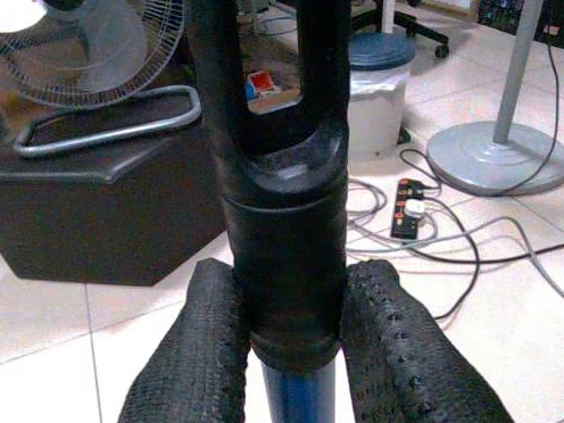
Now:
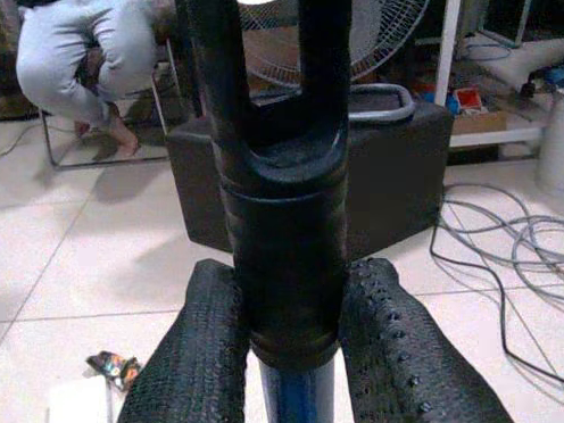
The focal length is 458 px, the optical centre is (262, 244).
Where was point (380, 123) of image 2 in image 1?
[174, 130]
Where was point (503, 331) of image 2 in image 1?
hidden
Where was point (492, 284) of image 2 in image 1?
hidden
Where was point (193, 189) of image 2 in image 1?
[4, 228]
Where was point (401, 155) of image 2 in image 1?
[203, 154]
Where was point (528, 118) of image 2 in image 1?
hidden
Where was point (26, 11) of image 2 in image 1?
out of view
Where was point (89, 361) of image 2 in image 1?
out of view
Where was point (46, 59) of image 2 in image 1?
out of view
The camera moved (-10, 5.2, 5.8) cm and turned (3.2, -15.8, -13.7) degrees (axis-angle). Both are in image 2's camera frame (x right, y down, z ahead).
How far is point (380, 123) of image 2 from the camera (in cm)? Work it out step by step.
Match in image 1: (174, 130)
Lens distortion: small
Corrected for the turn = (174, 130) rotated by (-3.2, 15.8, 13.7) degrees = (326, 155)
Parallax in x = 326 − 380 = -54 px
Pixels from centre = 326 − 262 = 64 px
Depth = (focal length × move right − pixels from centre × move ahead) ÷ parallax = (458 × (-10) − 64 × 5.8) ÷ (-54) = (-4580 − 371.2) ÷ (-54) = -4951.2 ÷ (-54) = 91.7 cm
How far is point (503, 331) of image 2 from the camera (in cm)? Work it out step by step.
Match in image 1: hidden, so can't triangulate
Depth ≈ 85.4 cm
